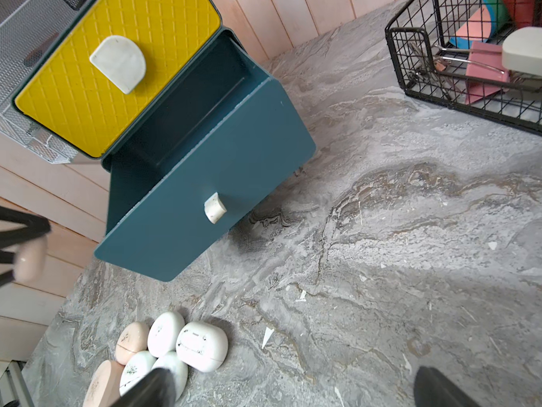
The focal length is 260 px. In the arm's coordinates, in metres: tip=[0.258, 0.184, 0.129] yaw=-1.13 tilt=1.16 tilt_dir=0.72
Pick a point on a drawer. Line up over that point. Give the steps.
Drawer: pixel (223, 139)
Spot straight below the gripper: (390, 404)
Error right in the picture ≈ -0.050 m
Error up in the picture ≈ 0.142 m
Picture right, in the arm's axes = (cos(yaw), sin(yaw)) = (cos(-1.13), sin(-1.13)) = (0.427, -0.904)
Picture up, in the arm's axes = (-sin(yaw), cos(yaw)) = (0.904, 0.427)
Move = error right × picture right + error up × picture up = -0.050 × (0.427, -0.904) + 0.142 × (0.904, 0.427) = (0.107, 0.106) m
Target = tip + move = (0.258, 0.184) + (0.107, 0.106) = (0.365, 0.290) m
Length of the move = √(0.107² + 0.106²) = 0.151 m
Lined up already (within 0.02 m)? 0.151 ≥ 0.02, so no
